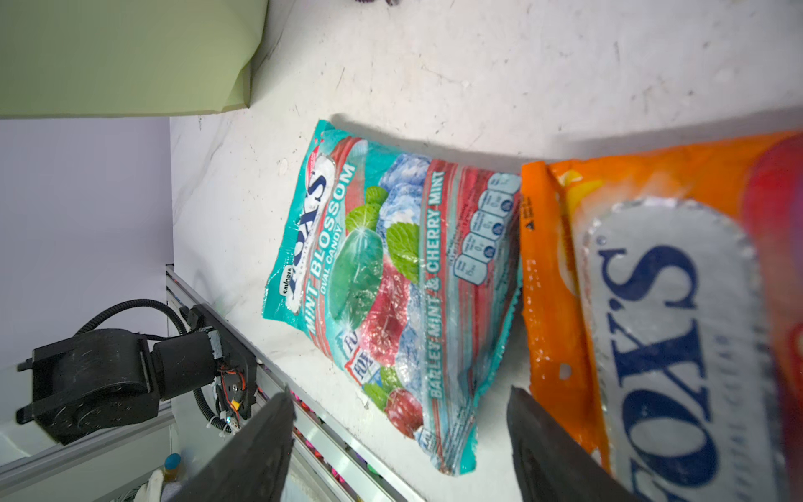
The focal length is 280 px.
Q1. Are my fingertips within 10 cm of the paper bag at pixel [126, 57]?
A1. no

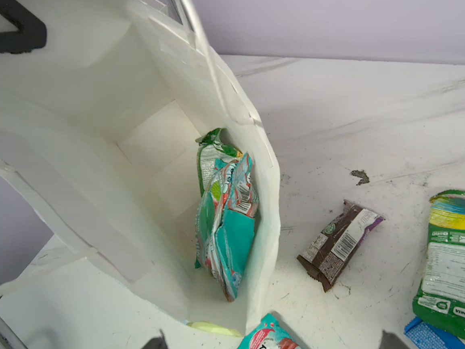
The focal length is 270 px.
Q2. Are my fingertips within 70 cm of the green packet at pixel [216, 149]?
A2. yes

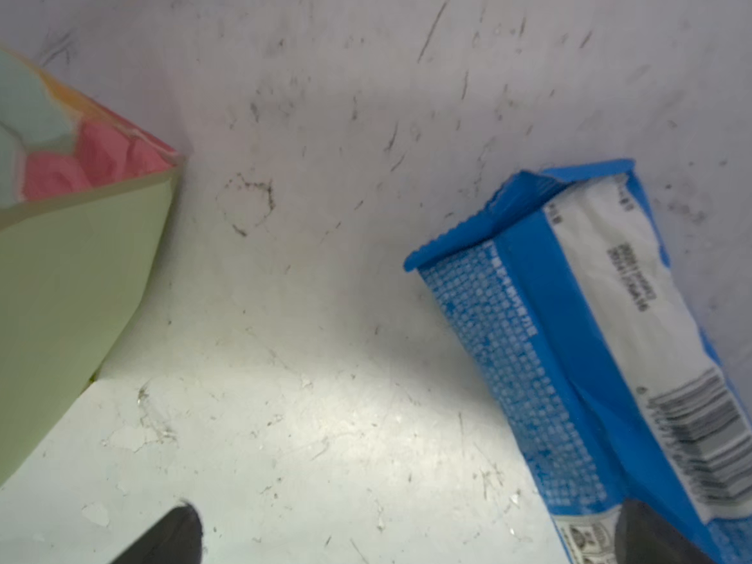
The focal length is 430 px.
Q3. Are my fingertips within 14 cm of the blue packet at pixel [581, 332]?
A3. yes

